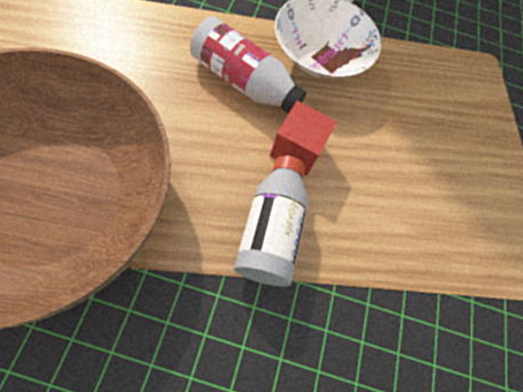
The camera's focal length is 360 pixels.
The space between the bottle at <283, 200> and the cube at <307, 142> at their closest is 0.008 m.
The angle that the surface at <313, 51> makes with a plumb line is 90°.
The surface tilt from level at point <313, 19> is 49°.
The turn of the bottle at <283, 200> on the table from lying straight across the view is 76°.
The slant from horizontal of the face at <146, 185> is 37°.
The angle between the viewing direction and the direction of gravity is 24°.
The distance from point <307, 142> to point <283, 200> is 0.068 m.
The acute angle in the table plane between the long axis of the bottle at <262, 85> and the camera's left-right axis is 37°.
